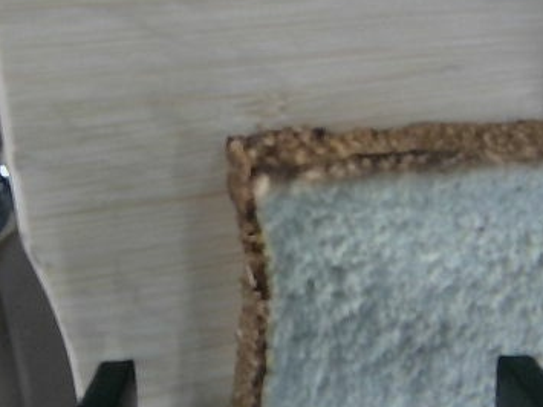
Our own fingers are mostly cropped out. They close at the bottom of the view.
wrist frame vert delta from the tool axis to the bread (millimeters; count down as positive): -16
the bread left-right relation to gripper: right
